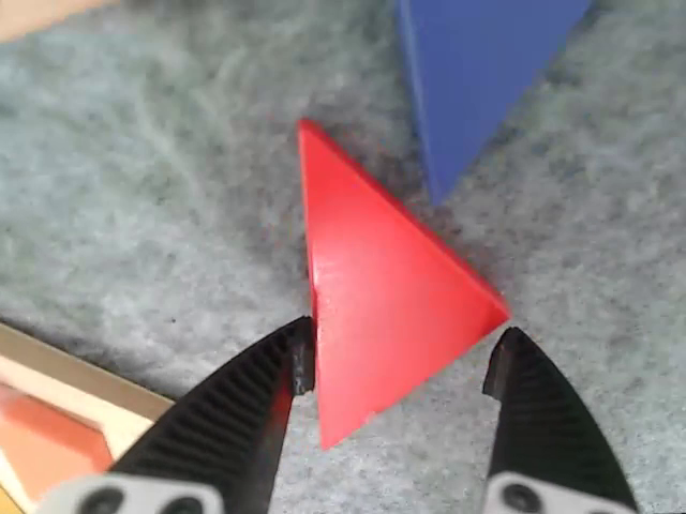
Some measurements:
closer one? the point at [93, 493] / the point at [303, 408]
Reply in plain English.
The point at [93, 493] is closest.

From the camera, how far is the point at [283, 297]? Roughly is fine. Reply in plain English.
I'd estimate 12 cm.

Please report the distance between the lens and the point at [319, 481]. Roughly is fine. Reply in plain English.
It's 17 cm away.

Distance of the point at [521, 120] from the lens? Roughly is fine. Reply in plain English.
It's about 10 cm away.

